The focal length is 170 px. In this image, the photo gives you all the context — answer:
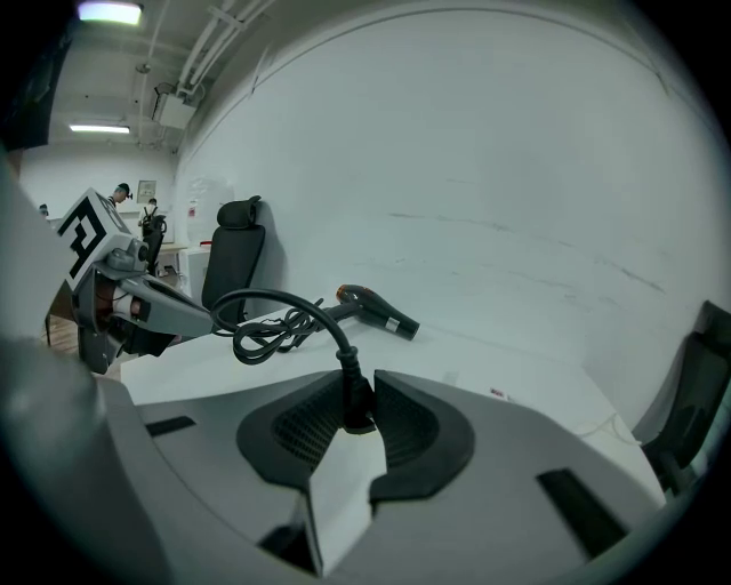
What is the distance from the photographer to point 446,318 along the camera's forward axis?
1.533ft

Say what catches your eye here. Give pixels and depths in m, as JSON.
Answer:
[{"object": "hair dryer", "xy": [377, 312], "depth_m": 0.426}, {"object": "plug", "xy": [352, 390], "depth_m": 0.100}]

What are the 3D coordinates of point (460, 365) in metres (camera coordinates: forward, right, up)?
(0.322, 0.204, -0.162)

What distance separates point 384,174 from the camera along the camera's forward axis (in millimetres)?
473

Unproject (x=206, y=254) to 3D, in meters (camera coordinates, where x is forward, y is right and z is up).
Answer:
(0.834, -0.980, 0.215)

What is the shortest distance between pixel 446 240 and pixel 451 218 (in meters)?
0.061

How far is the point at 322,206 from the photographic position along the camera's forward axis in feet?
1.949

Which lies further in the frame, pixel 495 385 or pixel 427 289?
pixel 427 289

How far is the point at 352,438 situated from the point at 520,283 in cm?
49.9

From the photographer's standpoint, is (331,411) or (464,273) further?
(464,273)

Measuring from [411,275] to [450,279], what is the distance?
110 mm

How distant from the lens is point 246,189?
0.827 meters

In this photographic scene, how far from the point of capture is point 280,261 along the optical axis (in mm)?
753

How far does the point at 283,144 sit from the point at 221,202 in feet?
2.031

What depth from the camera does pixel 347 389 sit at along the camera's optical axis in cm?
10.0

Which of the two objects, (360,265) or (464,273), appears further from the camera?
(360,265)

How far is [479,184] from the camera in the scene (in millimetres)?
363

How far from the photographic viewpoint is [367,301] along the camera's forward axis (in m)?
0.439
